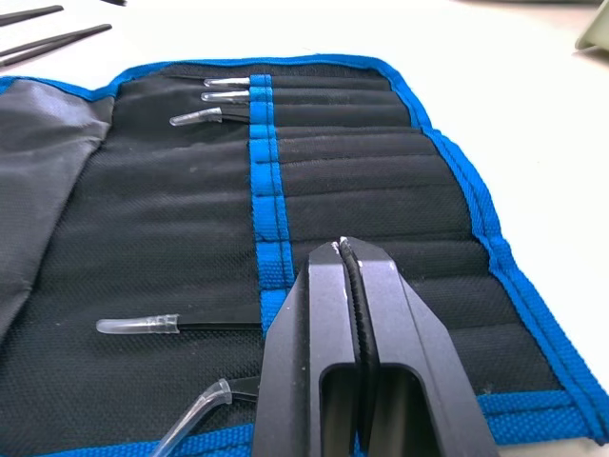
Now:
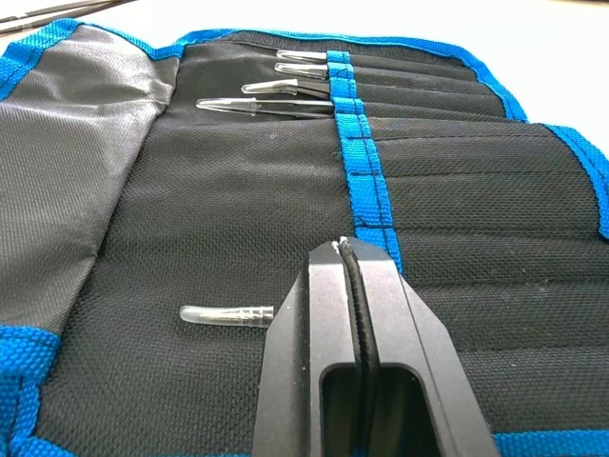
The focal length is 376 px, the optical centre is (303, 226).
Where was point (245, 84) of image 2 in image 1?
[174, 116]
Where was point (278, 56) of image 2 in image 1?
[205, 85]
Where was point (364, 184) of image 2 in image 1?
[266, 204]
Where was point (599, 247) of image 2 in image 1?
[469, 245]
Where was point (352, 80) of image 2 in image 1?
[270, 103]
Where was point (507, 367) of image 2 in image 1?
hidden
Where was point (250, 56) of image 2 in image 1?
[180, 88]
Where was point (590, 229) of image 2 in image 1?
[464, 231]
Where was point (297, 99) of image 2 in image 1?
[221, 126]
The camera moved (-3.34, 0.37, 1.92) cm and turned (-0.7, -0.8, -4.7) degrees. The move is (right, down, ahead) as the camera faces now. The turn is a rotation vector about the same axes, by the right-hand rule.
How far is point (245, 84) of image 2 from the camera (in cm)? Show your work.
Match in image 1: (174, 116)
Lens distortion: small
With the camera's turn undone = (174, 116) rotated by (0.7, 0.8, 4.7) degrees = (189, 102)
Shift in x = 189 − 245 = -56 px
Pixels from centre = 189 − 303 = -114 px
Depth = (focal length × move right − pixels from centre × move ahead) / shift = (376 × (-3.34) − (-114) × 1.92) / (-56) = (-1255.84 − (-218.88)) / (-56) = -1036.96 / (-56) = 18.5 cm
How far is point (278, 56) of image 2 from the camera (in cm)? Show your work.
Match in image 1: (205, 85)
Lens distortion: small
With the camera's turn undone = (205, 85) rotated by (0.7, 0.8, 4.7) degrees = (222, 73)
Shift in x = 222 − 278 = -56 px
Pixels from centre = 222 − 303 = -81 px
Depth = (focal length × move right − pixels from centre × move ahead) / shift = (376 × (-3.34) − (-81) × 1.92) / (-56) = (-1255.84 − (-155.52)) / (-56) = -1100.32 / (-56) = 19.6 cm
